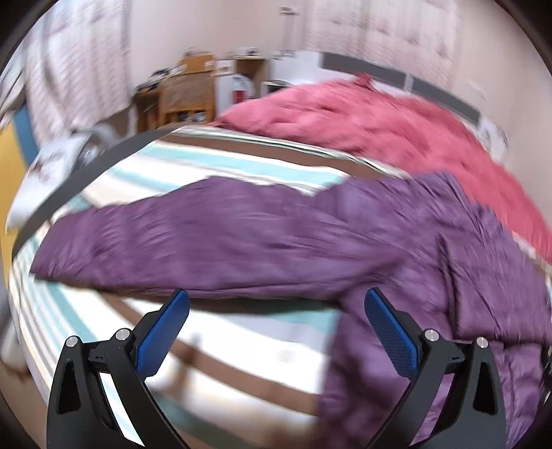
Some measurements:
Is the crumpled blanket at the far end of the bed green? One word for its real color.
Pinkish-red
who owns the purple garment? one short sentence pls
Can't tell who owns it from the photo.
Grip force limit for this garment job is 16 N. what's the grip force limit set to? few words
16 N
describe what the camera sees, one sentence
Two black gripper fingers with blue pads are over a bed with a striped cover, a purple long-sleeved garment spread on it, a pinkish-red blanket behind, and a wooden chair in the background.
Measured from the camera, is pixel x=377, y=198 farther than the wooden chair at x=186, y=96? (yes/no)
No.
